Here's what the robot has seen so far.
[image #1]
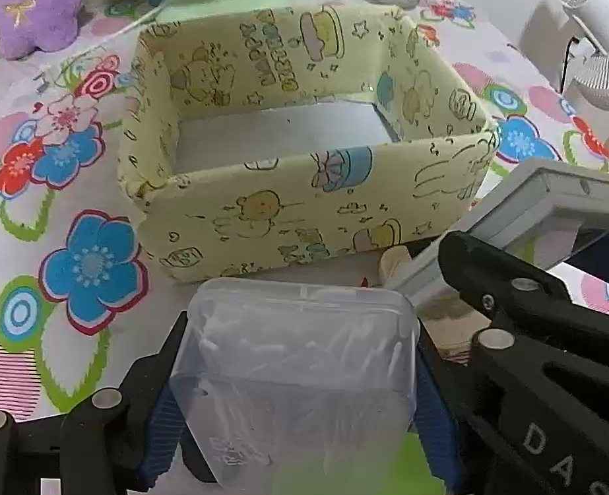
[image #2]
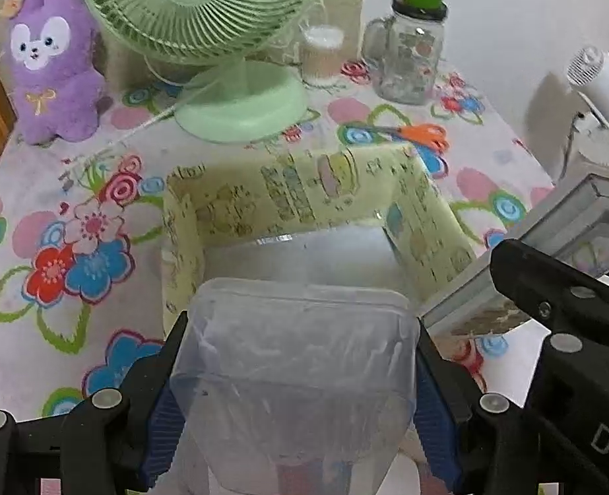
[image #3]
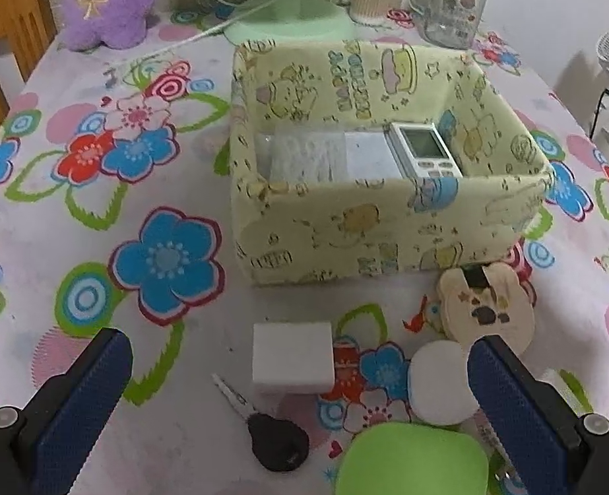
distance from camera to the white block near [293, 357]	22.0 cm.
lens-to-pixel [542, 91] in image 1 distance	38.1 cm.
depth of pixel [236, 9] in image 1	40.1 cm.
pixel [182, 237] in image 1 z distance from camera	19.6 cm.
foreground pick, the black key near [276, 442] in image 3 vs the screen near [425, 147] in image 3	The black key.
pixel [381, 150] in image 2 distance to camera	31.1 cm.
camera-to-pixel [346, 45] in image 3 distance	28.1 cm.
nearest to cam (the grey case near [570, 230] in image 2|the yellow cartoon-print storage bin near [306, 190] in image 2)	The grey case.
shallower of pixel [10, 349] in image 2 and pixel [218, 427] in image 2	Pixel [218, 427] in image 2.
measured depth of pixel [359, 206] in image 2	34.7 cm.
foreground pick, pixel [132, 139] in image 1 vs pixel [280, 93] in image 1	Pixel [132, 139] in image 1.
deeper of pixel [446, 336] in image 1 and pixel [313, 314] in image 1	Pixel [446, 336] in image 1.
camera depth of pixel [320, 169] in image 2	31.0 cm.
